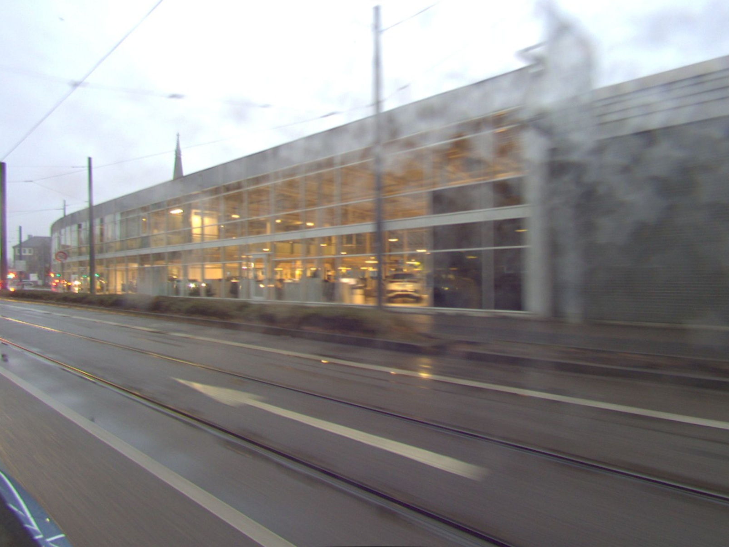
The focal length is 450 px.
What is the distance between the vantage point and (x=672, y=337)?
1031cm

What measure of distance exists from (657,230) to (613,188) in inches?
57.4

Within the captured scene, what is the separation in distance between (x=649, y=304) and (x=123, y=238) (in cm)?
3322

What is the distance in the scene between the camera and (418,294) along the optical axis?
911 inches

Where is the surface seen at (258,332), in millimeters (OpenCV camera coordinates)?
(-2925, 1574, 12641)

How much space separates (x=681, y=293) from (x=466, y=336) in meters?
5.17

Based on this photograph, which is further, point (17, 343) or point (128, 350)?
point (17, 343)

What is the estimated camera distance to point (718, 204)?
9.78 metres

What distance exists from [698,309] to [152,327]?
14988 mm

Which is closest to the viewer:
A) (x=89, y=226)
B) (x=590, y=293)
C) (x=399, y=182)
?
(x=590, y=293)

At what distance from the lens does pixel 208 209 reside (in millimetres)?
30309

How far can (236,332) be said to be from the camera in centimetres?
1289

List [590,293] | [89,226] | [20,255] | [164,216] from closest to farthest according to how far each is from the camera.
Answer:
1. [590,293]
2. [164,216]
3. [89,226]
4. [20,255]

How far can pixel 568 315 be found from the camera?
11494 mm

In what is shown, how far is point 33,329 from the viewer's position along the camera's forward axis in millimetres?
14131

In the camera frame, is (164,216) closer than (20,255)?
Yes

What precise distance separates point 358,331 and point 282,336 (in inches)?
91.9

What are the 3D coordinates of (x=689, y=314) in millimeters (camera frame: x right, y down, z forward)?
(7427, 912, 10153)

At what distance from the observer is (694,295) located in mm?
10108

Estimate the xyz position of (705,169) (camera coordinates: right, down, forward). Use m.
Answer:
(7.64, -2.26, 9.94)

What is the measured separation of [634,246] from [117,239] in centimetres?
3426

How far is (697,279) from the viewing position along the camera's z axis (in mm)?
10059
